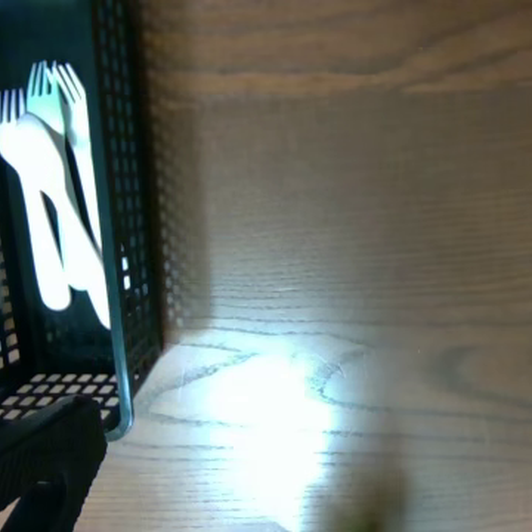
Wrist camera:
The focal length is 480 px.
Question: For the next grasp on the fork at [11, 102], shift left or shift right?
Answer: left

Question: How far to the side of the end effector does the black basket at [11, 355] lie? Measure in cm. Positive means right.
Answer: -22.8

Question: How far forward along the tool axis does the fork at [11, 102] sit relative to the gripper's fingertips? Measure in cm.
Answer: 26.9

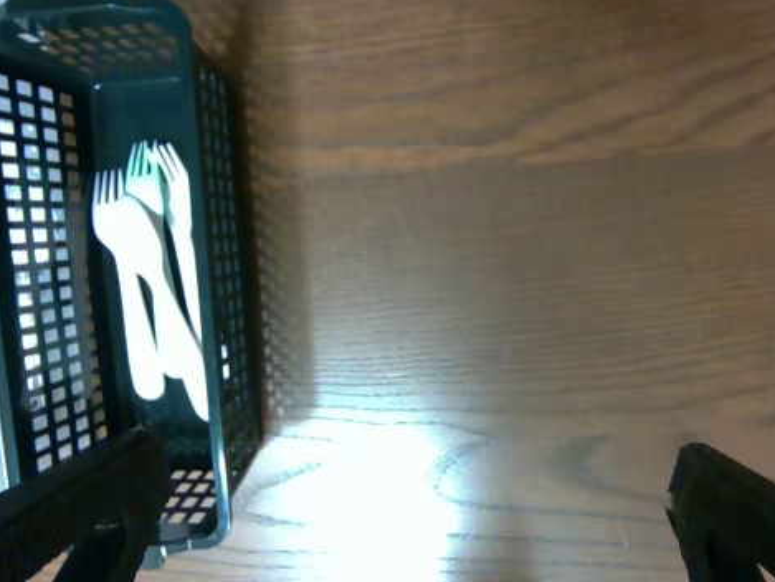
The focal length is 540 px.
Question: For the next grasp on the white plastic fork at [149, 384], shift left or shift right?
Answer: left

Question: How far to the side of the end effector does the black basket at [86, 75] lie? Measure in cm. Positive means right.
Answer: -21.1

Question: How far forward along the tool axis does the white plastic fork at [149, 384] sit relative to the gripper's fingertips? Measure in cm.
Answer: 23.2

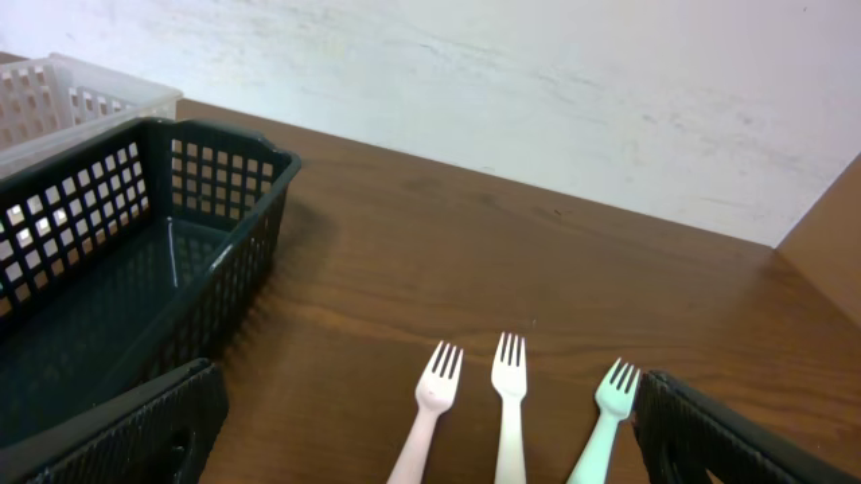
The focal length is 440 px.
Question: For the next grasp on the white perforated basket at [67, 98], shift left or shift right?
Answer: left

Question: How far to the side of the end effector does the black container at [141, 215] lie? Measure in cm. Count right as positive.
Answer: -22.5

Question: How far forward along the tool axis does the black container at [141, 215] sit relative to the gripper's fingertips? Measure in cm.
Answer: 24.4

